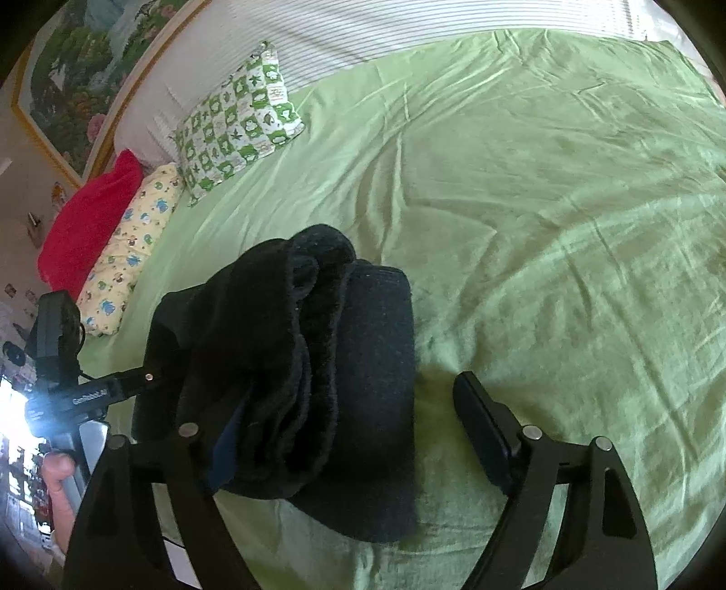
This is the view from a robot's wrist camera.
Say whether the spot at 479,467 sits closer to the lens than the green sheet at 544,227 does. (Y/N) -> Y
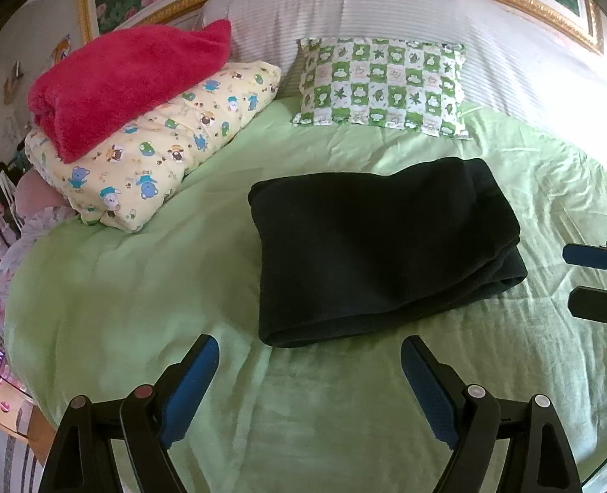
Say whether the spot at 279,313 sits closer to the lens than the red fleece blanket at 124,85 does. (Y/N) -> Y
